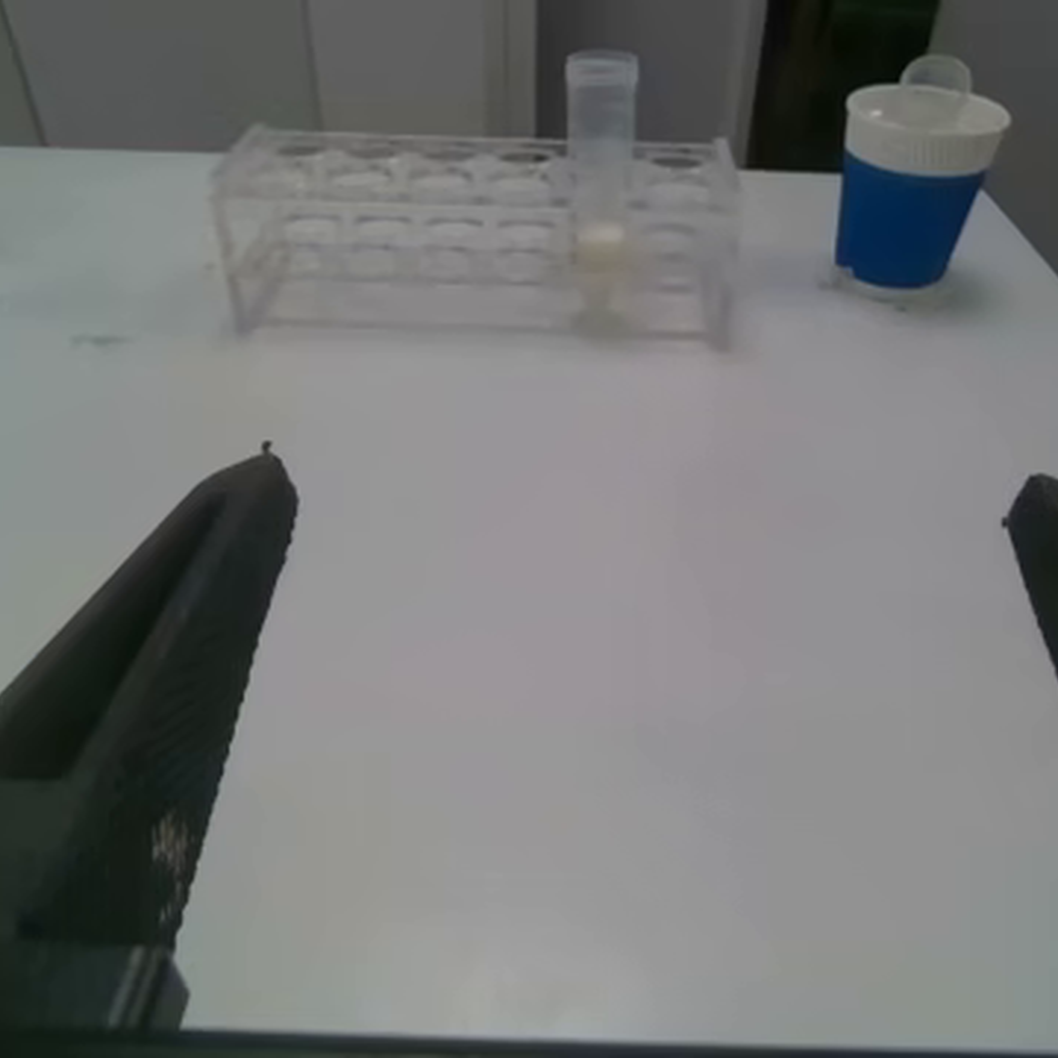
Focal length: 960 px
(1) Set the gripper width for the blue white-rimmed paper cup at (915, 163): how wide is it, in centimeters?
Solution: 6.2cm
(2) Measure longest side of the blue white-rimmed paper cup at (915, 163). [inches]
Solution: 3.8in
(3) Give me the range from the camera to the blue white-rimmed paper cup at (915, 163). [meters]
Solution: 0.452m
